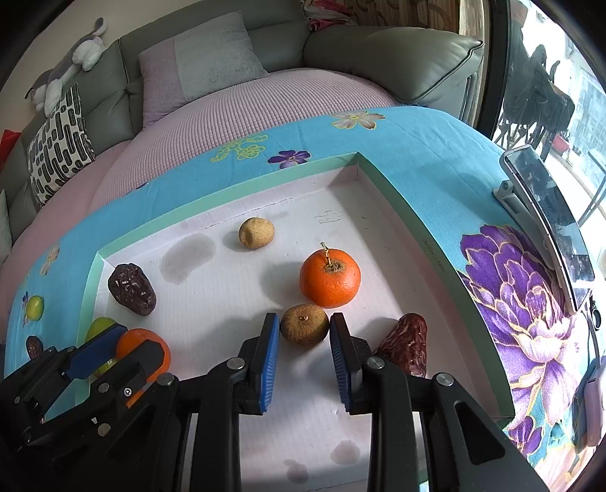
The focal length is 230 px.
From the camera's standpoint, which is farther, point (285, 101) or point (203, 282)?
point (285, 101)

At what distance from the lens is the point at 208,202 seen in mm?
190

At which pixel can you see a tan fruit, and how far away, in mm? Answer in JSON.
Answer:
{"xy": [256, 233], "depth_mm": 165}

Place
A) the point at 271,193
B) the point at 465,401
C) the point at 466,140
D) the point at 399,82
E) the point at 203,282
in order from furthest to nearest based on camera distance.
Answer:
the point at 399,82 → the point at 466,140 → the point at 271,193 → the point at 203,282 → the point at 465,401

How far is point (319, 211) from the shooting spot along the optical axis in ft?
0.64

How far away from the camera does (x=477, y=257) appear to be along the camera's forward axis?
0.14 meters

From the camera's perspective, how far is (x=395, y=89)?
357 mm

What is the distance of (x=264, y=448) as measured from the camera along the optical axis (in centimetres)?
10.2

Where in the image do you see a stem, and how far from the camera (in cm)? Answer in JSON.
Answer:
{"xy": [327, 255], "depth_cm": 12.9}

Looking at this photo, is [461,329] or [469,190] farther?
[469,190]

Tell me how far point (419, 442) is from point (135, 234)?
0.29 metres

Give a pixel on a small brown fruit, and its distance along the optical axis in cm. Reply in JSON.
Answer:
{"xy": [303, 325], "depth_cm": 11.8}

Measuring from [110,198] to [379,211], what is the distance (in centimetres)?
47.3

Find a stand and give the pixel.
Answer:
(525,215)

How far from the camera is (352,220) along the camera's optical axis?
18.3 cm

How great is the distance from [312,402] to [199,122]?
49.8 centimetres

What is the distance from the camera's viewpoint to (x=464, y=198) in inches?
7.03

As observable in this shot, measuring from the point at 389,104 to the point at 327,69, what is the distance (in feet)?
1.11

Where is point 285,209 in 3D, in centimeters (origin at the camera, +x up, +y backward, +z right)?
(4.5, -20.1, -1.5)

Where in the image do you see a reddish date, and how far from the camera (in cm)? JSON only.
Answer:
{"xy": [405, 342], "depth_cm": 10.4}

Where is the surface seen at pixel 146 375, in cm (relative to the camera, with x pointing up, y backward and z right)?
(-6.6, -9.8, -8.9)

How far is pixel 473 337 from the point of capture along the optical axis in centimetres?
10.3
